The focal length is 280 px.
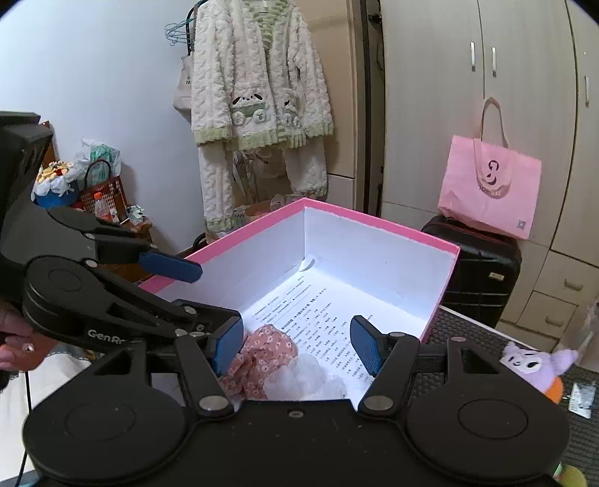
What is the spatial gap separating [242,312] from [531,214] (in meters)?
0.825

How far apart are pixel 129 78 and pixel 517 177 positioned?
5.285 feet

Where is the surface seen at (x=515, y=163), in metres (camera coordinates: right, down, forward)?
(0.657, -0.289, 0.606)

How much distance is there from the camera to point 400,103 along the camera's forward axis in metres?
0.810

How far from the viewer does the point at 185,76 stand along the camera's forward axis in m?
1.087

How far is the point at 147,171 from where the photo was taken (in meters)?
1.235

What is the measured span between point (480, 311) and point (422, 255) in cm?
66.8

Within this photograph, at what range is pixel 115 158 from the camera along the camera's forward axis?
3.304ft

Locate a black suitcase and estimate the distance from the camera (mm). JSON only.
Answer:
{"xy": [476, 274], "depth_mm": 711}

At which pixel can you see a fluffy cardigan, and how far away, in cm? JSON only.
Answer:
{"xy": [258, 94], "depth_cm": 81.8}

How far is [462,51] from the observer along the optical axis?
582 millimetres

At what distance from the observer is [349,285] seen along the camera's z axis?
0.371 metres

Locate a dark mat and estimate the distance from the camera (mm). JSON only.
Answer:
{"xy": [468, 326], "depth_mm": 300}

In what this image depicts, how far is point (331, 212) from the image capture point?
0.346 m

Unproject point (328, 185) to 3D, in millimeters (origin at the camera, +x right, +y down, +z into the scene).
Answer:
(156, -351, 1286)

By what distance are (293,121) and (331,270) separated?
2.620ft

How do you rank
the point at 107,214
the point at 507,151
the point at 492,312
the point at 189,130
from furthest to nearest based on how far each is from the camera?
the point at 189,130 → the point at 107,214 → the point at 492,312 → the point at 507,151

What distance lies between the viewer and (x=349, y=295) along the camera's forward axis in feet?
1.174

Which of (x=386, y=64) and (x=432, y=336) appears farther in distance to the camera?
(x=386, y=64)

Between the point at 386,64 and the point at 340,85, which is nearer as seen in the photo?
the point at 386,64
